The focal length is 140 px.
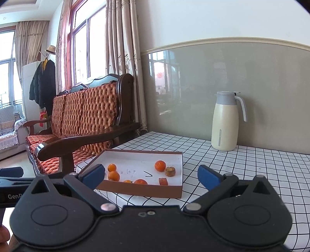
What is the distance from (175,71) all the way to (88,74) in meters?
1.19

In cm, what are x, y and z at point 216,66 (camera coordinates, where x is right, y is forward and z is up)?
(34.5, 65.3, 34.1)

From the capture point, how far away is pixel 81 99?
3.929ft

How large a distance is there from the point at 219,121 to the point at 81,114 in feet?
3.64

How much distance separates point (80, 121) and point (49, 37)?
2.98 meters

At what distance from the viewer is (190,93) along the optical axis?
0.79 metres

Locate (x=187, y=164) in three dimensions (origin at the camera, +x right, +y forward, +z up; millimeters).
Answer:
(140, 539, -128)

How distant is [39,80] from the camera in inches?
68.53

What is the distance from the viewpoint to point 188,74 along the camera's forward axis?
764 millimetres

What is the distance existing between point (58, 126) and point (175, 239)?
1.91 m

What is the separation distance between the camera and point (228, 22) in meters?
0.53

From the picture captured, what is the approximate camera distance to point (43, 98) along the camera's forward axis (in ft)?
5.93

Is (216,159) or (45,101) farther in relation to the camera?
(45,101)

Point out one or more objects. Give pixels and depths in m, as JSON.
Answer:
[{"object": "black-and-white checked cloth", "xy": [252, 166], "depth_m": 0.451}, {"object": "brownish fruit", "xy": [170, 171], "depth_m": 0.464}]

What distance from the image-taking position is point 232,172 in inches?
17.50

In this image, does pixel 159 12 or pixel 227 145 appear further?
pixel 159 12

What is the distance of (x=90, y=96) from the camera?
1089mm

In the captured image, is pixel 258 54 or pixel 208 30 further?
pixel 208 30
